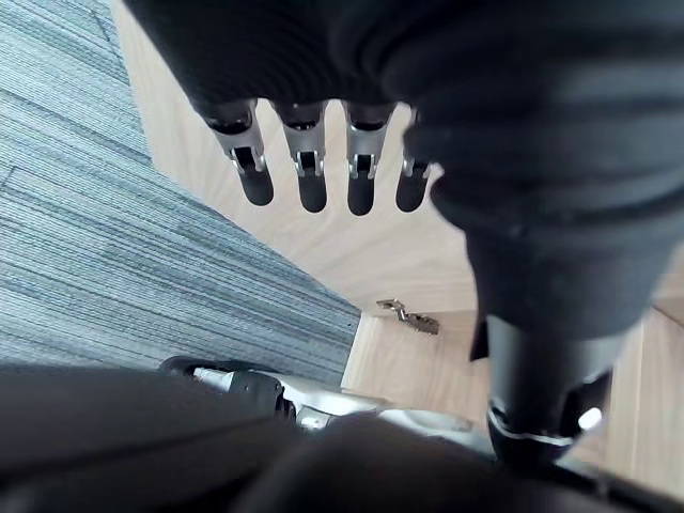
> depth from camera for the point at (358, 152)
14.5 centimeters
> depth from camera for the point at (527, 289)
6.2 centimeters
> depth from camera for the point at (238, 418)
5.9 centimeters
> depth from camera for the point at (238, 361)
53.1 centimeters
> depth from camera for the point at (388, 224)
29.5 centimeters
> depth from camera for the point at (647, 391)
22.3 centimeters
